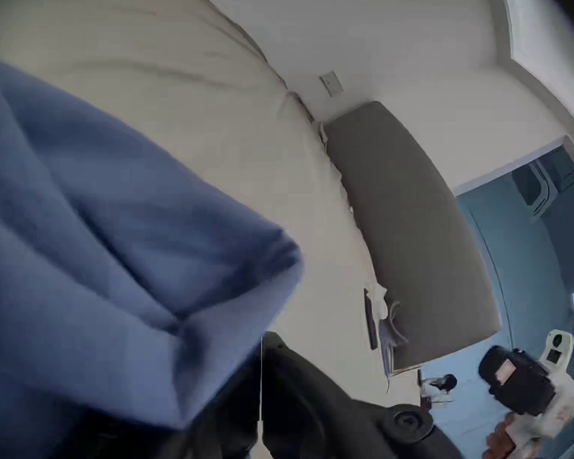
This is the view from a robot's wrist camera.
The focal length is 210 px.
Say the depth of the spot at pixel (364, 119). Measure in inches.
47.9

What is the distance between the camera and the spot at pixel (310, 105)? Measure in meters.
1.279

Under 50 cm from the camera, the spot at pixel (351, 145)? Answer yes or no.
No

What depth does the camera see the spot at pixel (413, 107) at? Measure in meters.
1.163

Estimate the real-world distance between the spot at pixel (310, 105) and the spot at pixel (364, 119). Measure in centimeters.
36.6

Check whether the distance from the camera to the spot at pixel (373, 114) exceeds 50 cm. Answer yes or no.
Yes

